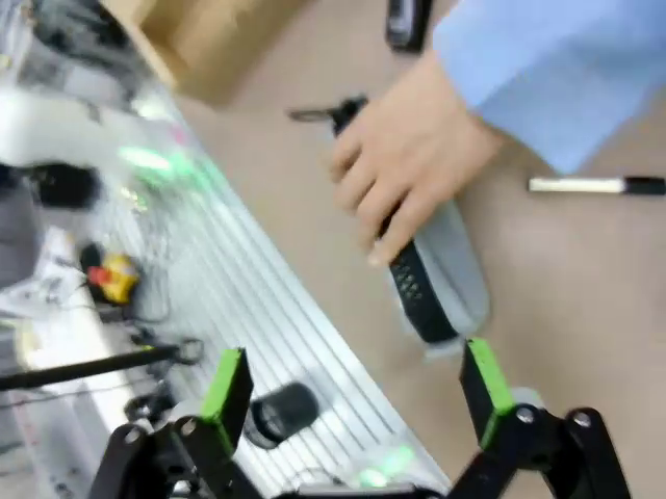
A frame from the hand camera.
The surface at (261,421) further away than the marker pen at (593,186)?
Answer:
Yes
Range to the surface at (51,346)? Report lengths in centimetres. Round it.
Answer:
Around 82 centimetres
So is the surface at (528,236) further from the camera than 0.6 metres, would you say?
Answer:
No
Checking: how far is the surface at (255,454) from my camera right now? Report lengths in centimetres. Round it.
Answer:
Around 62 centimetres
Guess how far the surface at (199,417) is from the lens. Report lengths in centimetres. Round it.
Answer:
Around 10 centimetres
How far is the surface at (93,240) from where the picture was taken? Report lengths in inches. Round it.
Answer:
Around 34 inches
